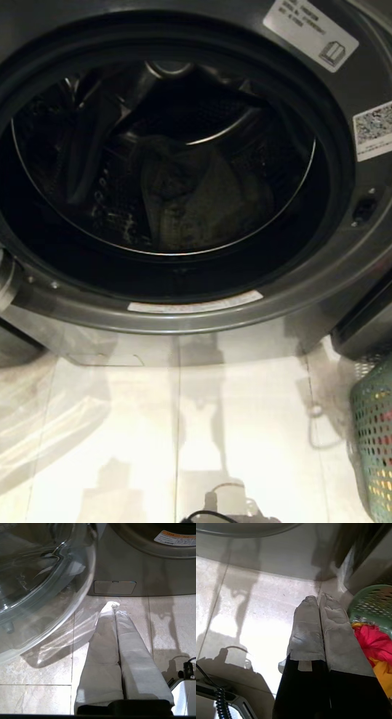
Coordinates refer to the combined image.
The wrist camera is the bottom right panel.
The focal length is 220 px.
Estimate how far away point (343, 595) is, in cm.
74.4
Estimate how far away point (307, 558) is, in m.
0.527
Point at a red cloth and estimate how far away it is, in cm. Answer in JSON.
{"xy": [381, 647], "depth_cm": 60.2}
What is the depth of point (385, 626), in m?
0.703
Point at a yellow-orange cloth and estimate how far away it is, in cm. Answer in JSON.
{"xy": [388, 679], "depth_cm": 60.0}
